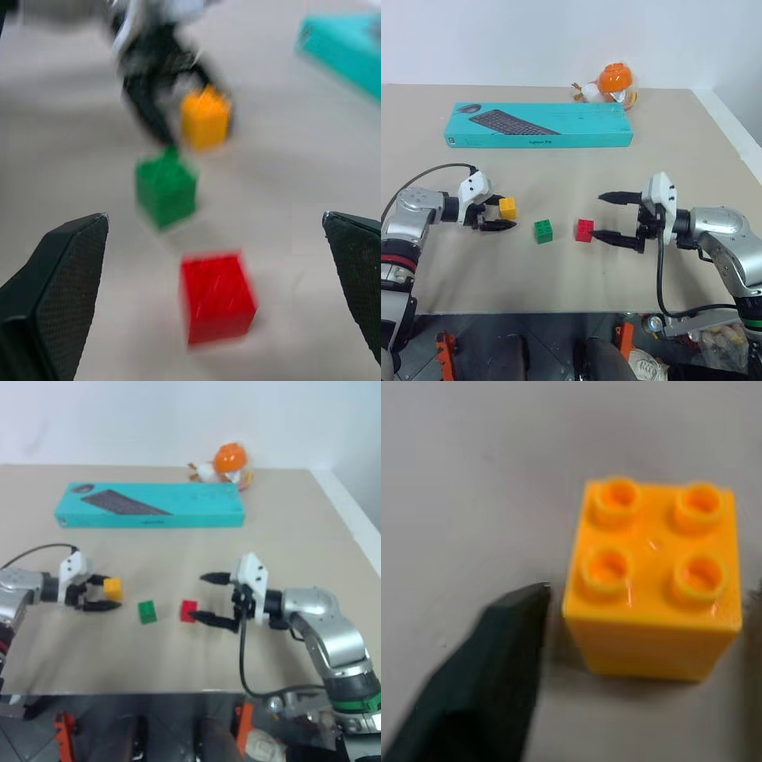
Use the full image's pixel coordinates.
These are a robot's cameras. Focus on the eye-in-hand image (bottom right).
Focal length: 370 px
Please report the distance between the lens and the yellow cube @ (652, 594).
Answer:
The yellow cube @ (652, 594) sits 7.0cm from the camera.
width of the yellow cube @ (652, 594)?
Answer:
The yellow cube @ (652, 594) measures 3.4cm across.
